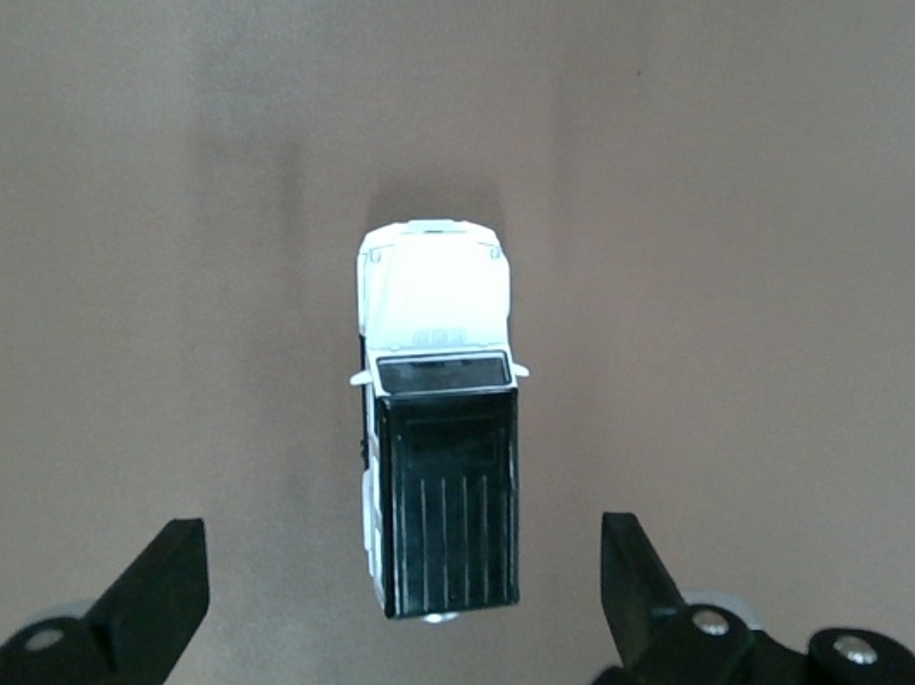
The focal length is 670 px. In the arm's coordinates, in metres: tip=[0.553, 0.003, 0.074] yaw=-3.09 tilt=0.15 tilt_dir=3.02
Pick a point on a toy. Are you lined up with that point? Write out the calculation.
Toy: at (435, 436)
Where the gripper would land: (398, 479)
Offset right in the picture ≈ 0.011 m
Offset up in the picture ≈ 0.012 m
Picture right, in the arm's axes = (cos(yaw), sin(yaw)) = (cos(-3.09), sin(-3.09)) = (-0.999, -0.052)
Picture up, in the arm's axes = (-sin(yaw), cos(yaw)) = (0.052, -0.999)
Move = offset right · picture right + offset up · picture up = 0.011 · (-0.999, -0.052) + 0.012 · (0.052, -0.999) = (-0.010, -0.013) m
Goal = tip + move = (0.553, 0.003) + (-0.010, -0.013) = (0.543, -0.010) m
Distance to move = √((-0.010)² + (-0.013)²) = 0.016 m
Lined up (within 0.02 m)? 0.016 < 0.02, so yes
